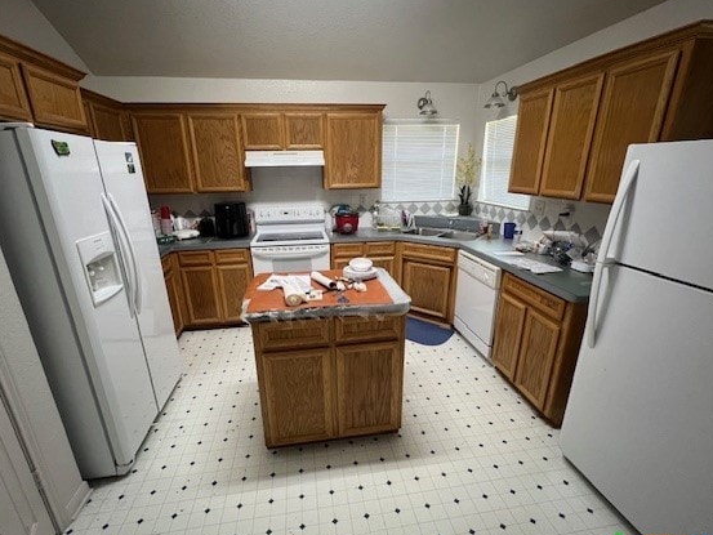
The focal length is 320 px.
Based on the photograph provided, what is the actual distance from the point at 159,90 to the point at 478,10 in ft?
9.85

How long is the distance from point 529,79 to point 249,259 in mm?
3134

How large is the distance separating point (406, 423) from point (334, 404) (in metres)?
0.59

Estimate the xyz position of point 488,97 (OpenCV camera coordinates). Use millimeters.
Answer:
(1428, -1853, 3583)

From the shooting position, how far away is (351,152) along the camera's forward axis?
340 centimetres

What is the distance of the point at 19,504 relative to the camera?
1158 mm

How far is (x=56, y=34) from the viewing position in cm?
256

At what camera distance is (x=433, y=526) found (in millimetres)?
1467

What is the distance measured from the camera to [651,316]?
1.32 m

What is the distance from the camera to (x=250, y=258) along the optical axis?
3.19 meters

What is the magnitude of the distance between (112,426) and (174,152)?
8.32ft

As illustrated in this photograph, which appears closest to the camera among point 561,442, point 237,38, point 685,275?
point 685,275

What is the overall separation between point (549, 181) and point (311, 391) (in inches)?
86.0

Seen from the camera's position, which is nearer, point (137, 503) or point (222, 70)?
point (137, 503)

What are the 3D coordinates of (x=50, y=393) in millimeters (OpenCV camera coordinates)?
(-1378, 570, 1389)

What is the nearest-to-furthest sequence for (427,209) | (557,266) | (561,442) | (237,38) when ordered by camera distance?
(561,442)
(557,266)
(237,38)
(427,209)

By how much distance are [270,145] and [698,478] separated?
3.56 meters

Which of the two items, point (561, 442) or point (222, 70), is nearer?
point (561, 442)

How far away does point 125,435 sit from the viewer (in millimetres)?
1657

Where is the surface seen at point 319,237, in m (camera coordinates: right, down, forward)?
(-0.41, -0.31, 3.45)

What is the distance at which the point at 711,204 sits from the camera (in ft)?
3.67

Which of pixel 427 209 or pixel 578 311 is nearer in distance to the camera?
pixel 578 311

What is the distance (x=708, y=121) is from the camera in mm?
1676
